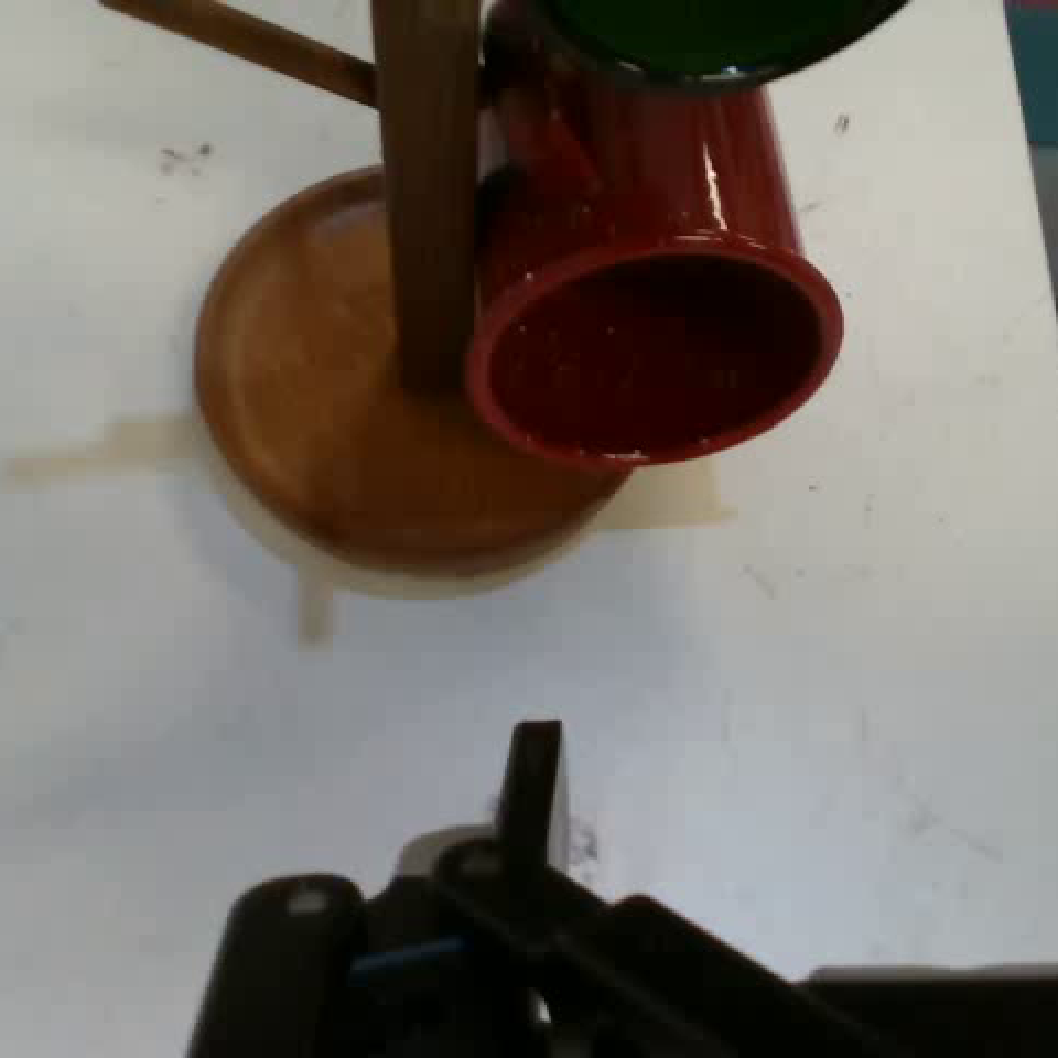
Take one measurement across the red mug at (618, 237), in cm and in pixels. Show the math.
Physical size ≈ 8.4 cm
Edge pixels: (480, 230), (799, 248)
Size in pixels = √((799 - 480)² + (248 - 230)²) = 320 px
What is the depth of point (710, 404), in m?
0.39
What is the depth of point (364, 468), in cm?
40.8
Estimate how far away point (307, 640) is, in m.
0.40
